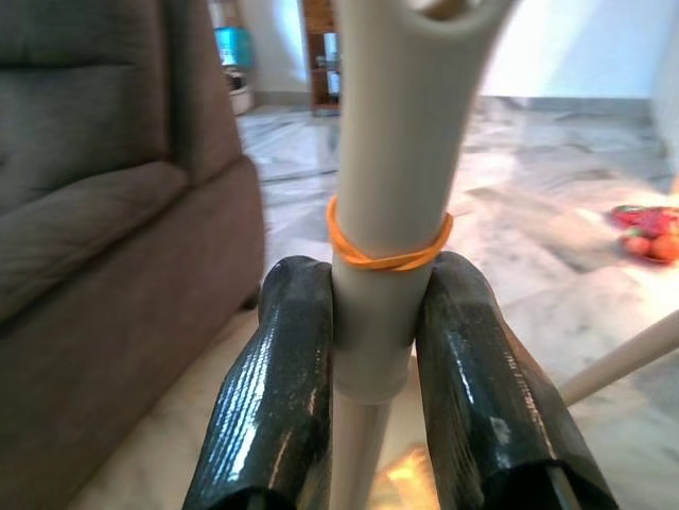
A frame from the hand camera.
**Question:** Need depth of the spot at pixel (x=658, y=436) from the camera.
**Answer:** 86.1 cm

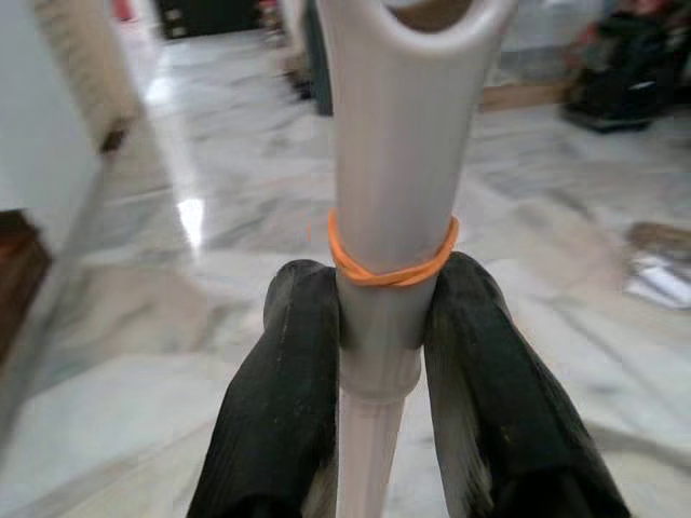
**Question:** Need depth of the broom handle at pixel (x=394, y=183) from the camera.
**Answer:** 6.4 cm

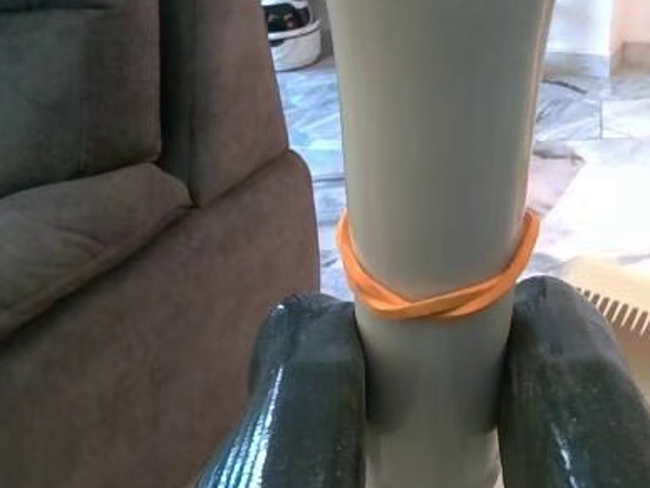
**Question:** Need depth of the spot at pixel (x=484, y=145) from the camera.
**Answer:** 6.7 cm

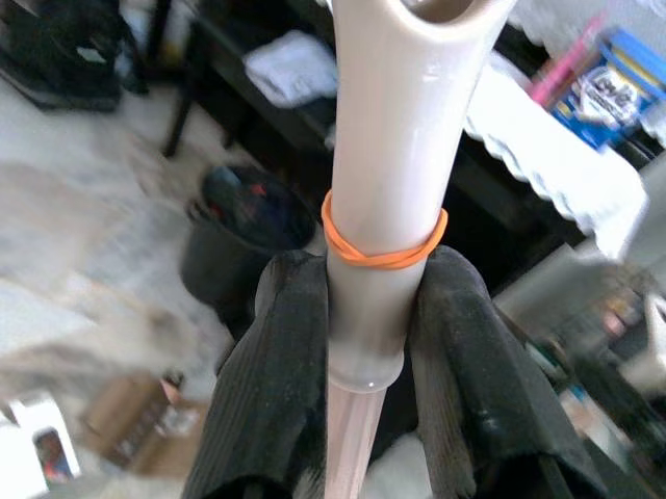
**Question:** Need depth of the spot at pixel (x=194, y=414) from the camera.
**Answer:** 85.1 cm

